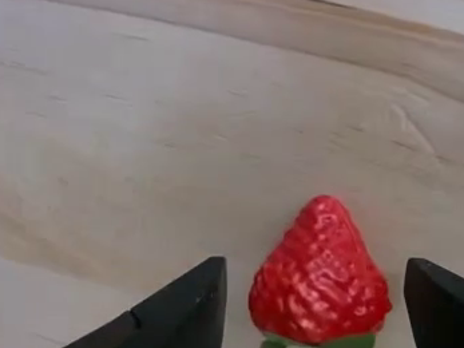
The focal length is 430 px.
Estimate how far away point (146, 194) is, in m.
0.121
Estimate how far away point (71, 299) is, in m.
0.137
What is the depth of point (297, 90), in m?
0.106
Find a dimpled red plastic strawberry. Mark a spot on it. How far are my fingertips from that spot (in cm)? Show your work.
Where the fingertips would meet: at (325, 280), depth ≈ 11.0 cm
Dimpled red plastic strawberry: at (320, 279), depth ≈ 9.3 cm
Ahead = object depth - fingertip depth = 9.3 - 11.0 = -1.7 cm
Right of the fingertips ≈ -0.3 cm
Down from the fingertips ≈ -0.3 cm
Distance = √(ahead² + right² + down²) = √((-1.7)² + (-0.3)² + (-0.3)²) = 1.8 cm
